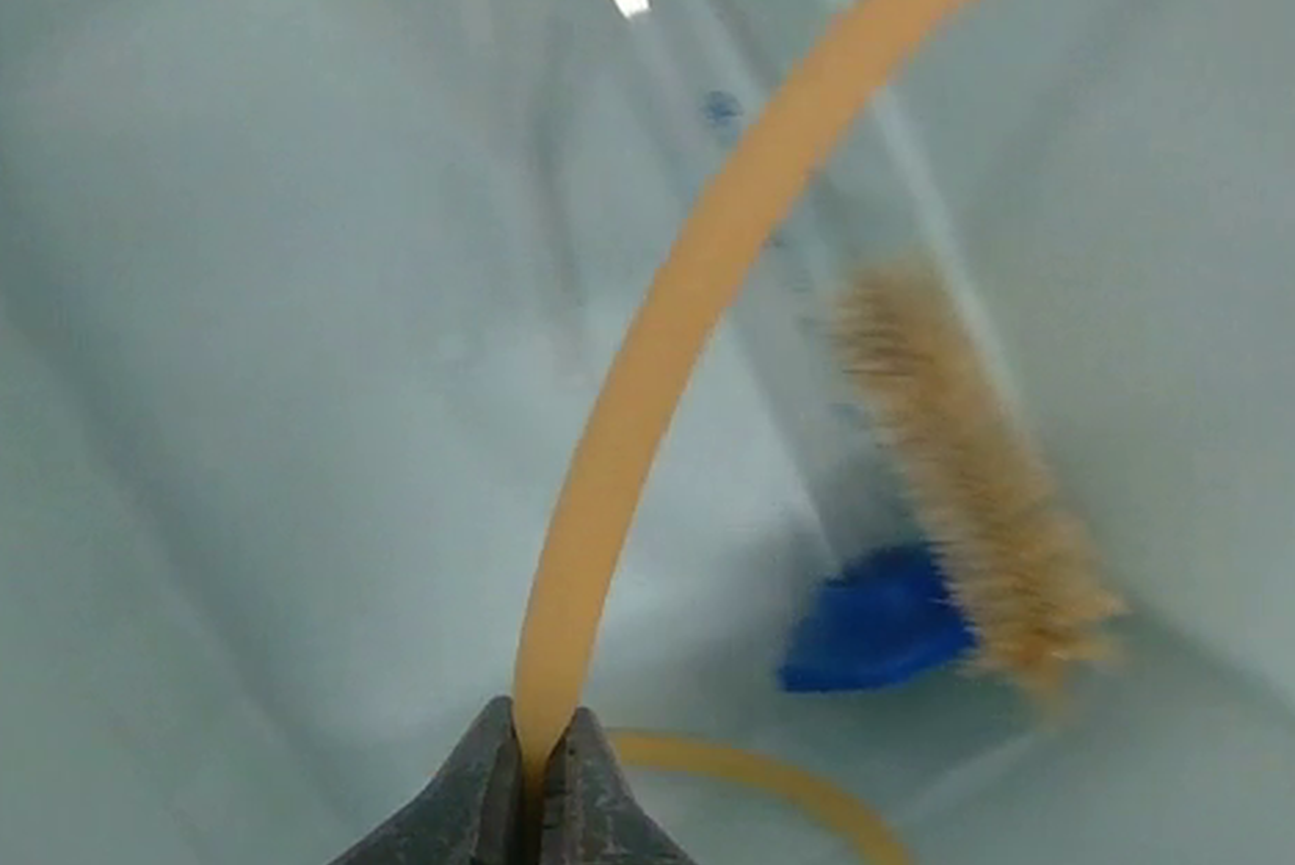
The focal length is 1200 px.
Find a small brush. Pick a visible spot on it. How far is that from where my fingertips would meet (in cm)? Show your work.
Where the fingertips would meet: pixel (547, 720), depth ≈ 14.9 cm
Small brush: pixel (1034, 598), depth ≈ 22.6 cm
Ahead = object depth - fingertip depth = 22.6 - 14.9 = 7.7 cm
Right of the fingertips ≈ 8.9 cm
Down from the fingertips ≈ -1.4 cm
Straight-line distance = sqrt(ahead^2 + right^2 + down^2) = sqrt(7.7^2 + 8.9^2 + (-1.4)^2) = 11.9 cm
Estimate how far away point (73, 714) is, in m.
0.203
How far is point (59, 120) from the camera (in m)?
0.233
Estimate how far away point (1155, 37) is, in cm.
15.6
